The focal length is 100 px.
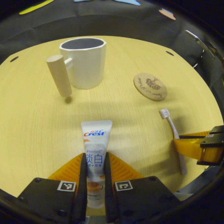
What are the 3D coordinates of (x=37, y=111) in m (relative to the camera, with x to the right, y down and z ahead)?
(-0.149, -0.001, 0.159)

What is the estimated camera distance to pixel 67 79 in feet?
0.405

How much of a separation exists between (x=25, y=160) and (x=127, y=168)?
0.596 ft

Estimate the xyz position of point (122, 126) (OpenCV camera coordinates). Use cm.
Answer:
(2.0, 2.8, 17.5)

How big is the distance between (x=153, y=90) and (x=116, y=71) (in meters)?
0.110

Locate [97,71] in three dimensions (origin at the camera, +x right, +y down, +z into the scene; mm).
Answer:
(-24, -84, 167)

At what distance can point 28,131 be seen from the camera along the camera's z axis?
0.138m

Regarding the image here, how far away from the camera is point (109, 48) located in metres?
0.311

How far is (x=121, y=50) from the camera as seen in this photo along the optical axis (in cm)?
31.4

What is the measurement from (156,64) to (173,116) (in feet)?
0.760

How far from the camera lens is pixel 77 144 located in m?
0.147

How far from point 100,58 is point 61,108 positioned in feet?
0.409

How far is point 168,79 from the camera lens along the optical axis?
0.274 meters

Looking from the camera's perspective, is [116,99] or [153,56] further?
[153,56]

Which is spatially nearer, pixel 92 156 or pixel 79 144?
pixel 92 156

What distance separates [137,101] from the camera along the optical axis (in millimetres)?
206

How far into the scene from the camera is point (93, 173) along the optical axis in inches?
4.09

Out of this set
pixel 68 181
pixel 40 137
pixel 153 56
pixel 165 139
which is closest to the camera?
pixel 68 181

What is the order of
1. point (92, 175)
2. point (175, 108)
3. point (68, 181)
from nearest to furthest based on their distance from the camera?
1. point (68, 181)
2. point (92, 175)
3. point (175, 108)

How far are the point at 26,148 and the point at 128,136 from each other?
0.194 metres

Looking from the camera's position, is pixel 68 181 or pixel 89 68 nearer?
pixel 68 181

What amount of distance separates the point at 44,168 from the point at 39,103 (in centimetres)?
14.8

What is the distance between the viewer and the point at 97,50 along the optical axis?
0.400ft
